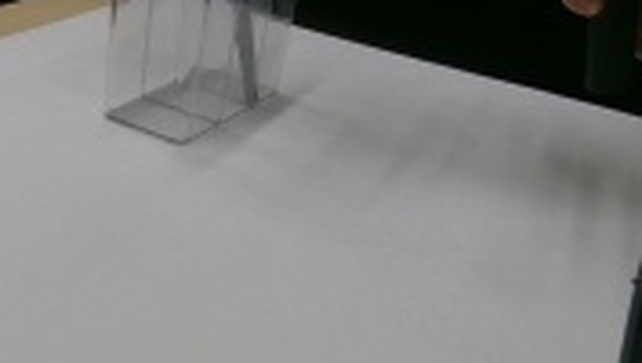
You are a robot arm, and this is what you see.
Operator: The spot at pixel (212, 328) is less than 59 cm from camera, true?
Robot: yes
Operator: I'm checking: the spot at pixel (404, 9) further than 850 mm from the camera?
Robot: yes
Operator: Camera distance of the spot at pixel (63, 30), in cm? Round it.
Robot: ~59 cm
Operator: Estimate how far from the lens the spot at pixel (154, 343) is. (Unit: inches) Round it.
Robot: ~11 in
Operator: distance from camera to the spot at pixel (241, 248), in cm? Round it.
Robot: ~36 cm
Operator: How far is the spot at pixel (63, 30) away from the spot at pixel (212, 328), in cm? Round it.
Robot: ~37 cm
